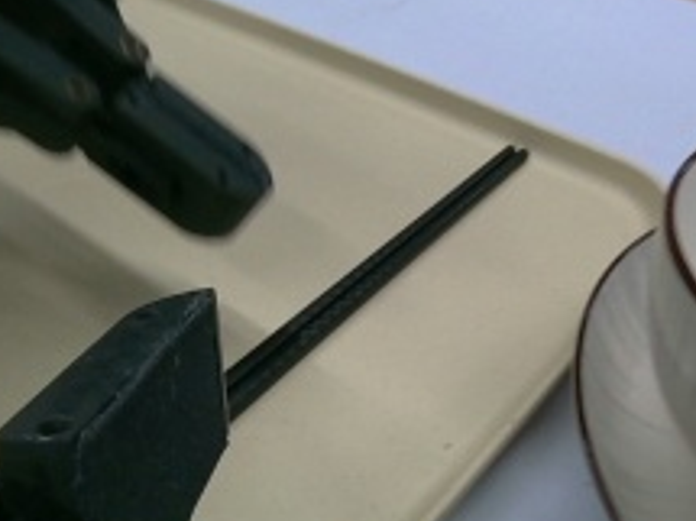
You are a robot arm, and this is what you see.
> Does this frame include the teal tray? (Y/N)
N
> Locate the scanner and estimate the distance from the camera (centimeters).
I don't see the scanner anywhere in the frame.
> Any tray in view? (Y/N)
Y
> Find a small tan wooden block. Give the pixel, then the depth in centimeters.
I can't find the small tan wooden block in this picture.
